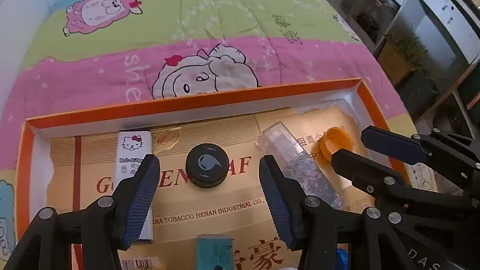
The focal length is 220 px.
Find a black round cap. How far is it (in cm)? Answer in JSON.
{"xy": [206, 160], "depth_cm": 14.0}
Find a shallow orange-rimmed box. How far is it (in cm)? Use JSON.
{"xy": [35, 167], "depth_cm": 11.9}
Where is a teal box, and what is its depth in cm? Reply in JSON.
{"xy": [214, 249], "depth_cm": 10.5}
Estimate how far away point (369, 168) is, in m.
0.100
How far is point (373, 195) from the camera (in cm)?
8.8
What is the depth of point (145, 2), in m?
0.267
